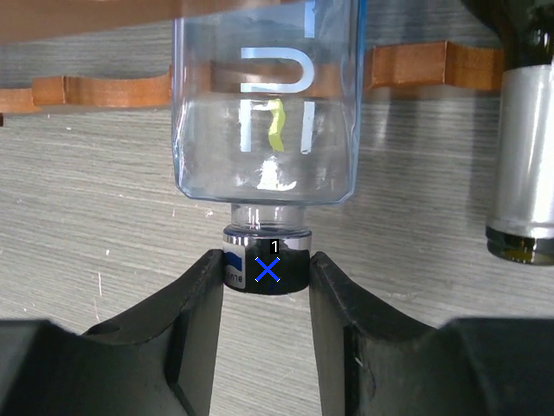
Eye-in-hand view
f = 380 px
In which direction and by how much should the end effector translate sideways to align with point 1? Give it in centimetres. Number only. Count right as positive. 0.1
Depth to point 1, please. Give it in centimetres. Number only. 13.3
